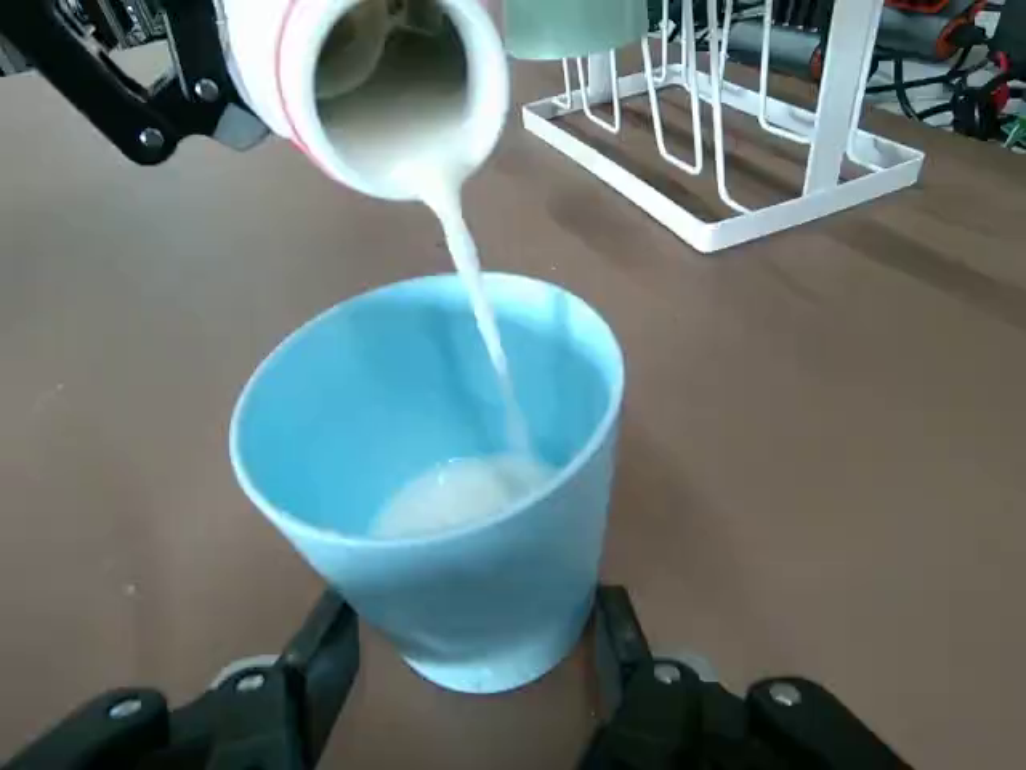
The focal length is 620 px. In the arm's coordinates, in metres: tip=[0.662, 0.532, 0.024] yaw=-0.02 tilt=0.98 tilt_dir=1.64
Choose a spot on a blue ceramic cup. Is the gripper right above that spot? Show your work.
Blue ceramic cup: pixel (433, 498)
Where the gripper would land: (492, 641)
Gap right in the image ≈ -0.013 m
Gap up in the image ≈ 0.027 m
Image right, in the arm's axes = (cos(yaw), sin(yaw)) = (cos(-0.02), sin(-0.02)) = (1.000, -0.020)
Image up, in the arm's axes = (-sin(yaw), cos(yaw)) = (0.020, 1.000)
Move = gap right × image right + gap up × image up = -0.013 × (1.000, -0.020) + 0.027 × (0.020, 1.000) = (-0.012, 0.027) m
Goal = tip + move = (0.662, 0.532) + (-0.012, 0.027) = (0.650, 0.559) m
Distance to move = √((-0.012)² + 0.027²) = 0.030 m
Lined up (within 0.02 m)? 0.030 ≥ 0.02, so no
